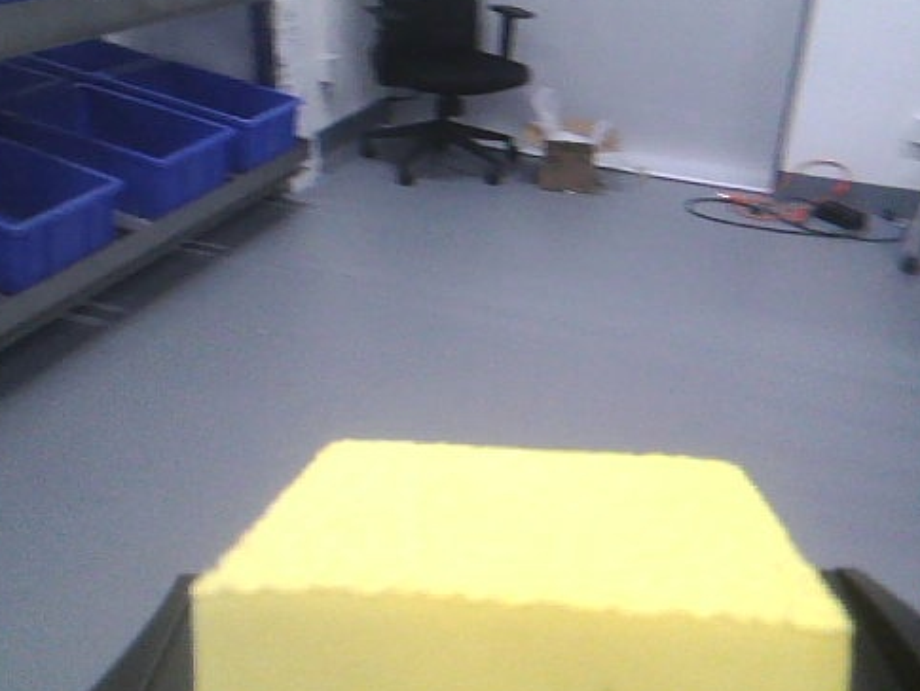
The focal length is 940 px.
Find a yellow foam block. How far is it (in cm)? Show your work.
Location: (518, 661)
Opposite edges: (194, 653), (850, 653)
Span in the image = 850 − 194 = 656 px
Actual span ≈ 5.5 cm
Depth = focal length × actual span / span in the image = 940 × 5.5 / 656 = 7.9 cm
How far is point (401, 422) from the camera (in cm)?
204.8
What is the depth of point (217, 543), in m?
1.65
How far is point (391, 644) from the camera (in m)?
0.08
